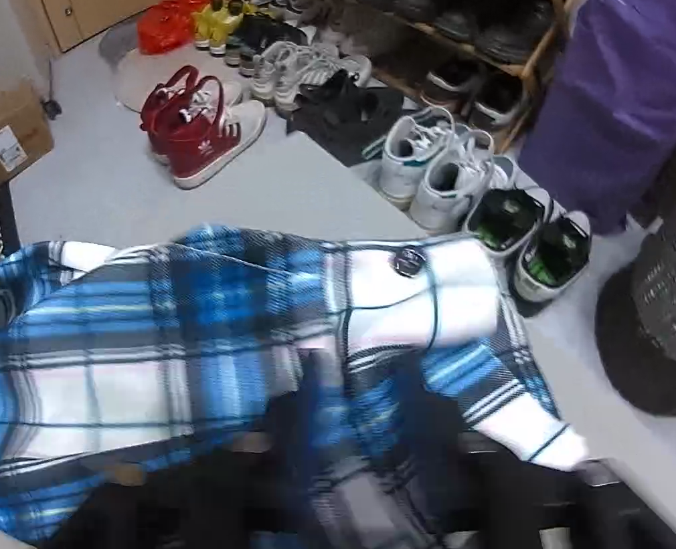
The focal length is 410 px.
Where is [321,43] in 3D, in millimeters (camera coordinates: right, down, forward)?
(-49, -593, 943)

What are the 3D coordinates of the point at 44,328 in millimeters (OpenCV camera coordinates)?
(-111, 22, 126)

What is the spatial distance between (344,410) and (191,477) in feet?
0.19

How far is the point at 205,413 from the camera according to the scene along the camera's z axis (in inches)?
4.75

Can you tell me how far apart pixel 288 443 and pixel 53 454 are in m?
0.10

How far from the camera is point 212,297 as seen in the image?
136mm

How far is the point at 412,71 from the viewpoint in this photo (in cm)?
88.5

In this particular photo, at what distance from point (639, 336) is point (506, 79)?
580 mm

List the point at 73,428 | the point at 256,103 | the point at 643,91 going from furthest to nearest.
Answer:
the point at 256,103 → the point at 643,91 → the point at 73,428

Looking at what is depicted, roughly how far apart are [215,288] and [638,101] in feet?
2.18

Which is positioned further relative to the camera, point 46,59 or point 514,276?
point 46,59

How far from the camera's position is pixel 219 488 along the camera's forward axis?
0.07m

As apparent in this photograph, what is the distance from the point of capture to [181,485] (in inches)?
2.63

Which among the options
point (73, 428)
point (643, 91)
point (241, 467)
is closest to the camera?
point (241, 467)

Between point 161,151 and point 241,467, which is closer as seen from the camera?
point 241,467

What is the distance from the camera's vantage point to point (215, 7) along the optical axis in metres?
1.01

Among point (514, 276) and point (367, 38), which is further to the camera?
point (367, 38)

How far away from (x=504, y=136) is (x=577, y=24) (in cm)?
30.3

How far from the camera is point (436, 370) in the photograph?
0.13 meters

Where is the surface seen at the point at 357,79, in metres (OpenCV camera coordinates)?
(0.038, -0.428, 0.838)

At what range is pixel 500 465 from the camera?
70mm

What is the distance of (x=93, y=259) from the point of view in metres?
0.15

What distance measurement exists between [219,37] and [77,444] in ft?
3.75
